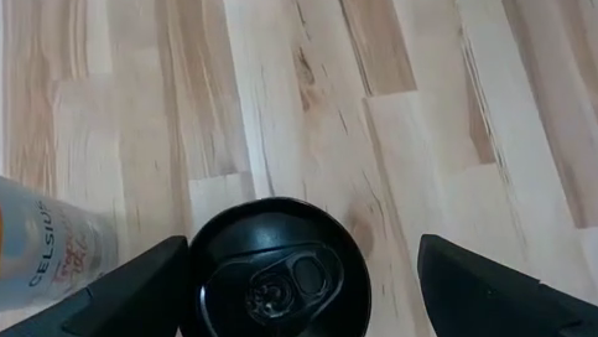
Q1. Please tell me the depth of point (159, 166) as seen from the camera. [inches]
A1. Maybe 10.7 in.

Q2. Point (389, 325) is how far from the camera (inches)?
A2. I'd say 10.5 in.

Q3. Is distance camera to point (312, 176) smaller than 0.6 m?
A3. yes

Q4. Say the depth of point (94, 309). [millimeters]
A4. It's about 63 mm away.

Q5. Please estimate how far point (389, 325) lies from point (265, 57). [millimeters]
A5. Best guess: 208 mm.

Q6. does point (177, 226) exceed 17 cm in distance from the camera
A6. yes

